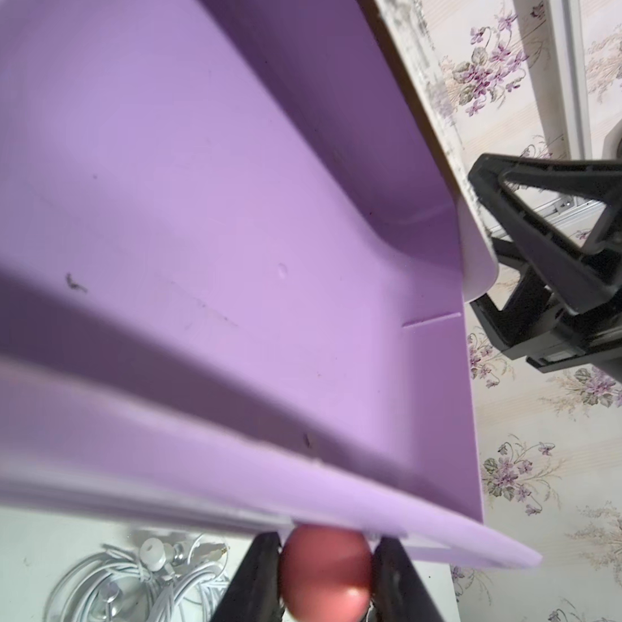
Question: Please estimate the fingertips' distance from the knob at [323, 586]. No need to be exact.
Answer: 1 centimeter

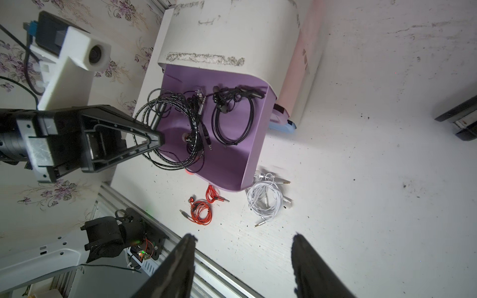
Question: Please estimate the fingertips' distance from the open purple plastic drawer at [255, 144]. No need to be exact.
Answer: 12 centimeters

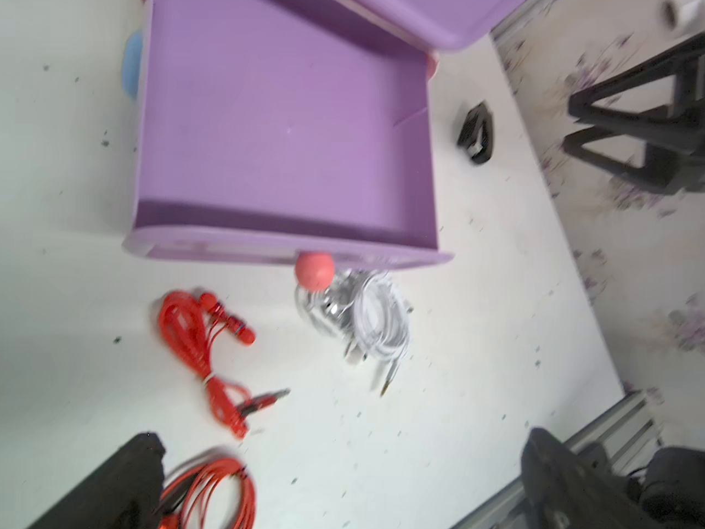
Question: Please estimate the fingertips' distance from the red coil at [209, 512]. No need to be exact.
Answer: 18 centimeters

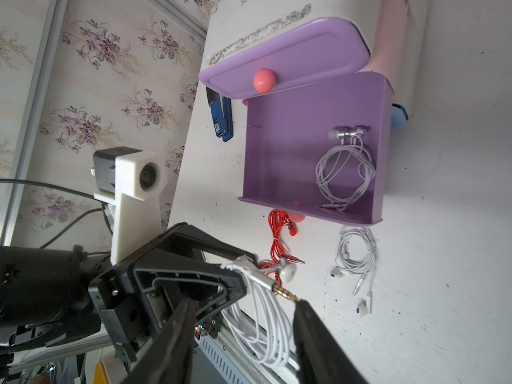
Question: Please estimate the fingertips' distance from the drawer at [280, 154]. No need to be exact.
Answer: 29 centimeters

